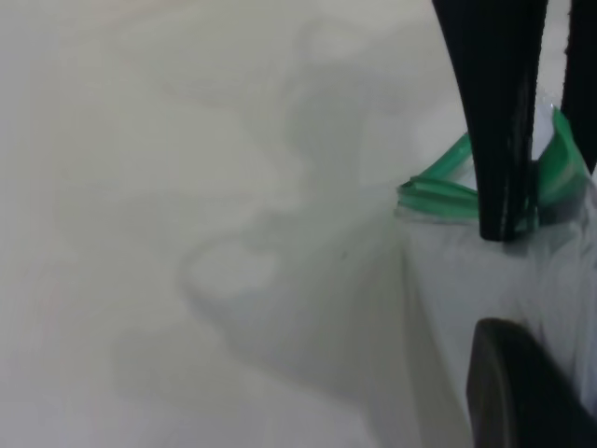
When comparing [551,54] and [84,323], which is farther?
[551,54]

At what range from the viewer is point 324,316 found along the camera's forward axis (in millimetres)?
296

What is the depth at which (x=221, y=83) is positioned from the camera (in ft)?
1.286

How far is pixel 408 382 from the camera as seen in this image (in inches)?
10.86

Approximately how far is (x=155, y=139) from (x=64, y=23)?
14.5 centimetres

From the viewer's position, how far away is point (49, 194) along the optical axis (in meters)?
0.345

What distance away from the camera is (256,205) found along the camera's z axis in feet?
1.101

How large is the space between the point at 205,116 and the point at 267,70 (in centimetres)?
5.7

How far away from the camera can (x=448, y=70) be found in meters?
0.392

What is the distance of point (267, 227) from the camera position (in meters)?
0.327

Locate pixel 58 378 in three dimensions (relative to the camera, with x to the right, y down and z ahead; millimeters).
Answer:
(-121, 73, 284)

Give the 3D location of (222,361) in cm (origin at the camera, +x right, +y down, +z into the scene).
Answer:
(-4.1, 6.5, 28.5)

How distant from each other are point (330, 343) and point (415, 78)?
0.647 feet

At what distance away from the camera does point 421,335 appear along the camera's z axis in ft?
0.945

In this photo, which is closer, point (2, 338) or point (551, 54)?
point (2, 338)

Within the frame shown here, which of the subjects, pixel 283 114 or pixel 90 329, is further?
pixel 283 114
